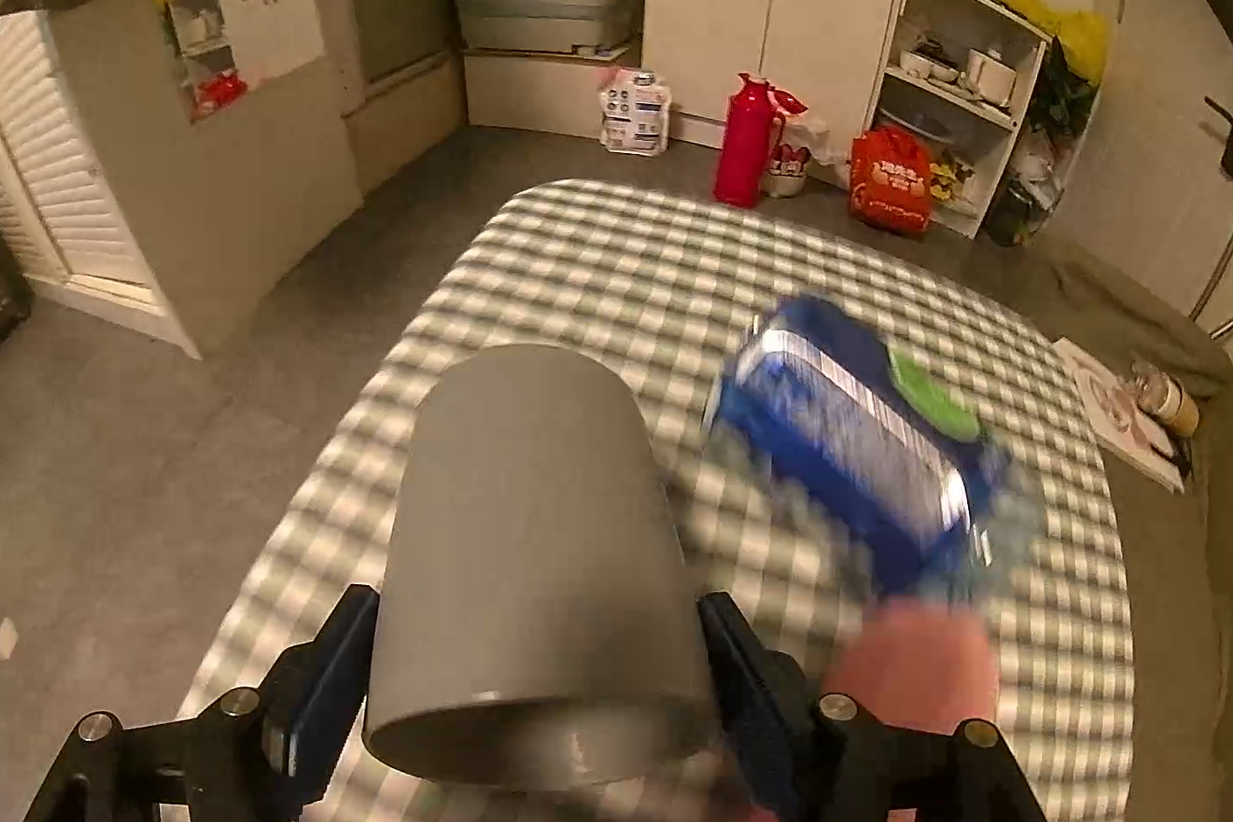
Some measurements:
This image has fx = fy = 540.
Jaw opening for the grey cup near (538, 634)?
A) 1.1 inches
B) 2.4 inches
B
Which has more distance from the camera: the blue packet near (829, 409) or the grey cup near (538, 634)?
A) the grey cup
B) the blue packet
B
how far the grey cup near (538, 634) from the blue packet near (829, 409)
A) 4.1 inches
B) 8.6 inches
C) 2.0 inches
A
